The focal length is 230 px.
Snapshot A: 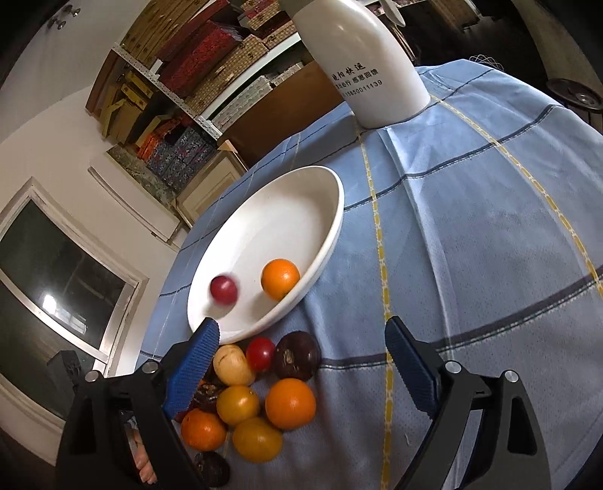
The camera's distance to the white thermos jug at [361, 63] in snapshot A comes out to 0.231 m.
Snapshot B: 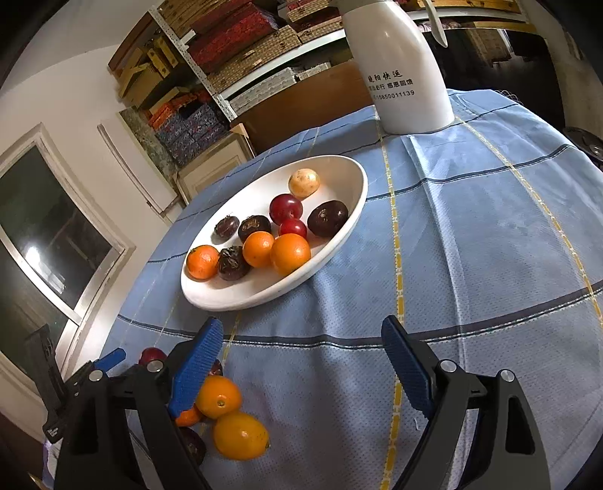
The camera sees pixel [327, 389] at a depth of 0.134 m.
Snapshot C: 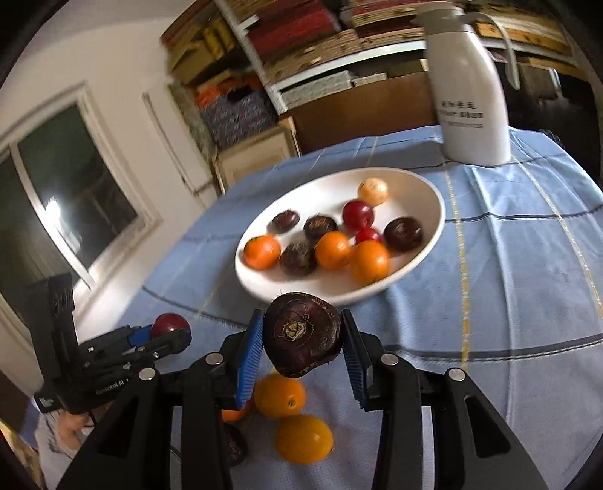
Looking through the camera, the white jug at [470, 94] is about 0.215 m away.
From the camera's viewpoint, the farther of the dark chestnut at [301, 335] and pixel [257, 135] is pixel [257, 135].
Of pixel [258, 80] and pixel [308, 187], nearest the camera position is pixel [308, 187].
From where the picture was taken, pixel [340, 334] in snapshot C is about 0.107 m away.
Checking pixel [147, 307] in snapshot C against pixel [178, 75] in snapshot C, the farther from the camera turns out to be pixel [178, 75] in snapshot C.
